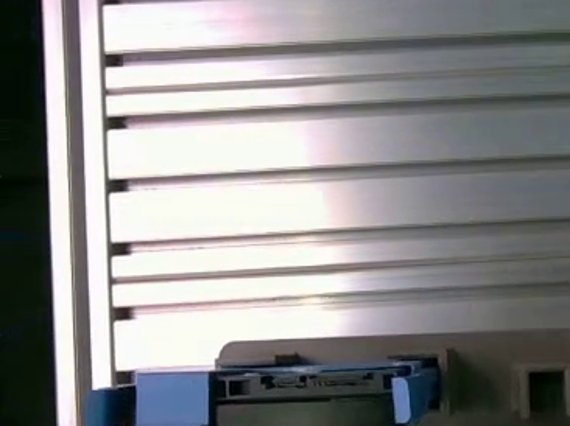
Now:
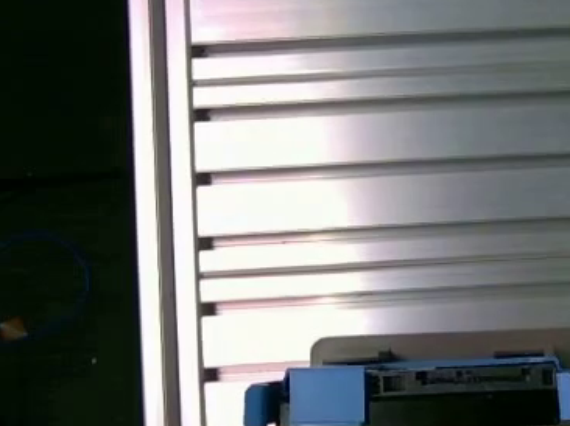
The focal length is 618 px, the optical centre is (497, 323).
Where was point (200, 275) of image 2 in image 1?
[112, 280]
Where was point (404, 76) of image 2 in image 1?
[314, 85]
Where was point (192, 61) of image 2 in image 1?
[106, 69]
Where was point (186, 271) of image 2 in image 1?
[99, 276]
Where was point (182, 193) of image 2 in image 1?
[96, 200]
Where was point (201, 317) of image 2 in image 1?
[114, 322]
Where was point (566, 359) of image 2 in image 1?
[466, 363]
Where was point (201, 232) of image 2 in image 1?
[115, 238]
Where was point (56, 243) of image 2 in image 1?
[30, 245]
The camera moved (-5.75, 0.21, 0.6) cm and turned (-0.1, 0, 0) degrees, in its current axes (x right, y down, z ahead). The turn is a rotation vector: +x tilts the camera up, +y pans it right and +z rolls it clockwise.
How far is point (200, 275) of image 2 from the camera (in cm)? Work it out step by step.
Same point in image 1: (112, 280)
Lens distortion: small
Without the rotation = (112, 280) rotated by (0.1, 0, 0) degrees = (112, 279)
Disparity in x = 112 - 200 = -88 px
Pixels from centre = 112 - 497 = -385 px
Depth = (focal length * move right - pixels from centre * move ahead) / disparity = (618 * (-5.75) - (-385) * 0.6) / (-88) = (-3553.5 - (-231)) / (-88) = -3322.5 / (-88) = 37.8 cm
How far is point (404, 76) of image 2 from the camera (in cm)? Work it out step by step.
Same point in image 1: (314, 85)
Lens distortion: small
Without the rotation = (314, 85) rotated by (0.1, 0, 0) degrees = (314, 84)
Disparity in x = 314 - 404 = -90 px
Pixels from centre = 314 - 497 = -183 px
Depth = (focal length * move right - pixels from centre * move ahead) / disparity = (618 * (-5.75) - (-183) * 0.6) / (-90) = (-3553.5 - (-109.8)) / (-90) = -3443.7 / (-90) = 38.3 cm
